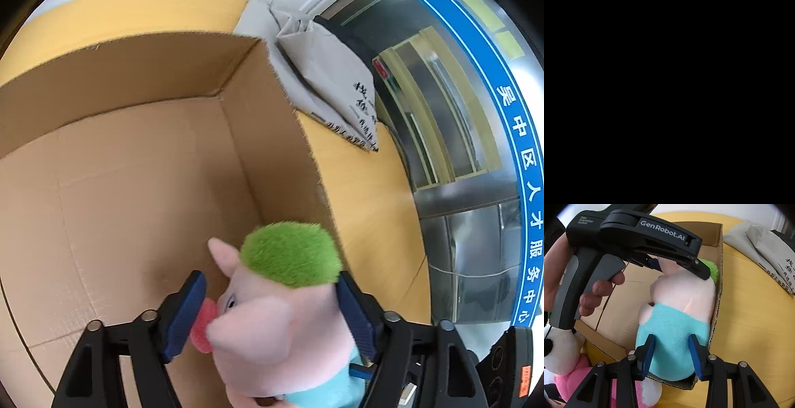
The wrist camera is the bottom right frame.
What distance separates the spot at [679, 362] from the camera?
I'd say 105 millimeters.

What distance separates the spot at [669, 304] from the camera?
I'd say 124 millimeters.

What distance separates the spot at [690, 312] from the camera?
I'd say 120 millimeters.

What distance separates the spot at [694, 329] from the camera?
I'd say 117 millimeters.

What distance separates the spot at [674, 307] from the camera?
I'd say 121 millimeters.

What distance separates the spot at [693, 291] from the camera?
I'd say 122 millimeters.

